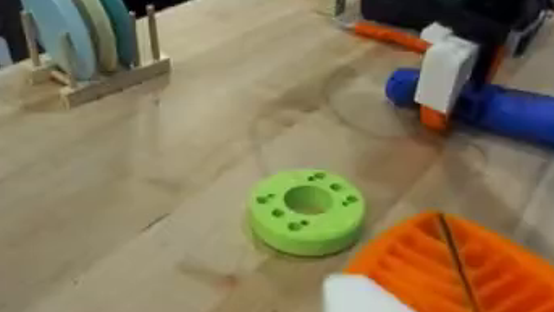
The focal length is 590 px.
Measured from the camera, the spot at [419, 42] sits behind the spot at [217, 304] by 367 millimeters.
The spot at [130, 193] sits 480 millimeters from the camera.
The spot at [117, 225] is at a depth of 446 millimeters.
Looking through the camera, the spot at [273, 236] is about 423 millimeters away.
